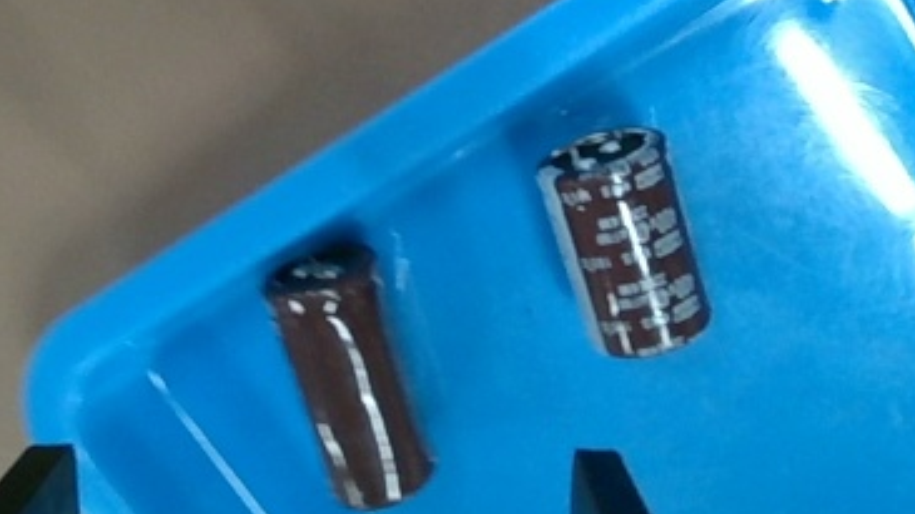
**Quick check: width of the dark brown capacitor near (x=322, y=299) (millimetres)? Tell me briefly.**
roughly 24 mm

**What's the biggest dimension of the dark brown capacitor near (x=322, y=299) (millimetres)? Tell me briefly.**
around 65 mm

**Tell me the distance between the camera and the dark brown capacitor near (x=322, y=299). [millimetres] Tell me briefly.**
Its depth is about 230 mm.

